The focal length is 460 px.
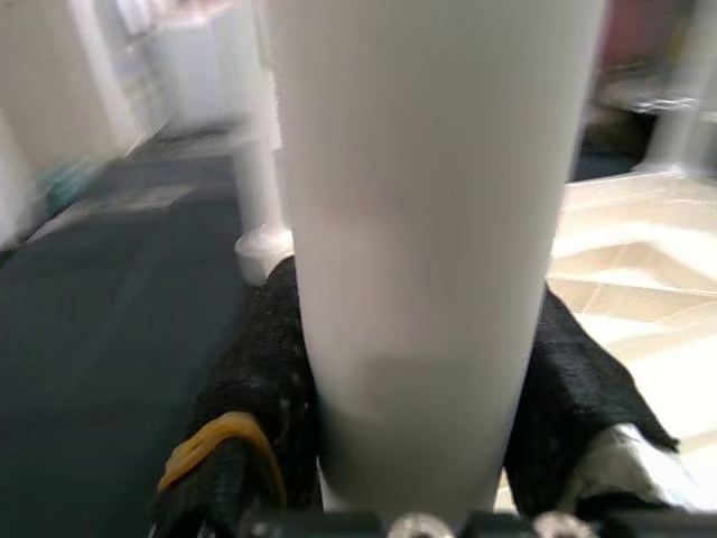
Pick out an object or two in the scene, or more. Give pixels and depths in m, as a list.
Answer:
- white leg (433, 225): 0.054 m

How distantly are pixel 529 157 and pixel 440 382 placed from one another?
30 mm

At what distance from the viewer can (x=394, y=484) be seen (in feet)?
0.21

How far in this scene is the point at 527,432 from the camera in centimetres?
6.3

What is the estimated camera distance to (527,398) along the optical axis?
62mm

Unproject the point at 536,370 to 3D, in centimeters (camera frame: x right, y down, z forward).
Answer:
(2.4, 1.4, 6.1)

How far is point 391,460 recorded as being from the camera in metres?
0.06

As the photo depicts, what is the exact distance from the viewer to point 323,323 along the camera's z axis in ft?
0.19

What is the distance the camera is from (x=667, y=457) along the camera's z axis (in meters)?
0.06

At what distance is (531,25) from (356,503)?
0.07m

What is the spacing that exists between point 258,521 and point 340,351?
0.87 inches

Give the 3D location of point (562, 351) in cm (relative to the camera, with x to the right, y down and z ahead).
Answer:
(2.7, 1.1, 6.1)

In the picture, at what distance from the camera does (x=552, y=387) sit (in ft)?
0.19

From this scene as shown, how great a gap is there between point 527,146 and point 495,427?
37mm

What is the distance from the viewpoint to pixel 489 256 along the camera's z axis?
5.4cm
